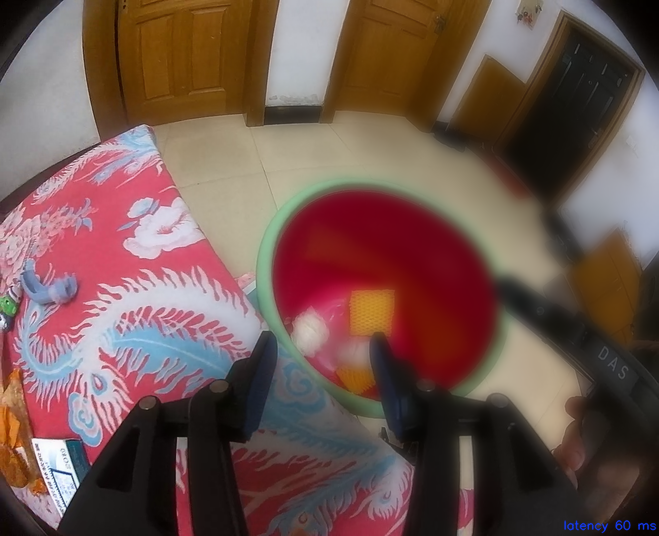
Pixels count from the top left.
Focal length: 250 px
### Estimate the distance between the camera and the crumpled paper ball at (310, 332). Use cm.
38.2 centimeters

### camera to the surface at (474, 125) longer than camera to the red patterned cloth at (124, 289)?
yes

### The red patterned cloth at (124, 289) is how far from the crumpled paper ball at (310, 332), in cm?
28.5 centimeters

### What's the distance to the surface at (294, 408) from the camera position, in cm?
12.2 centimeters

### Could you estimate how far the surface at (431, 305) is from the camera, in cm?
34.8 centimeters

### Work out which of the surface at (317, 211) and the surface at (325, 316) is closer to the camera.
the surface at (317, 211)

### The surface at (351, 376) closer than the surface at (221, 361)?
no

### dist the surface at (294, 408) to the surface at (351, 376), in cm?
28.0 centimeters

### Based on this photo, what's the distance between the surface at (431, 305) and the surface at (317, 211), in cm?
21.7 centimeters

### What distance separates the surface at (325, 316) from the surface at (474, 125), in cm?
231.3 centimeters

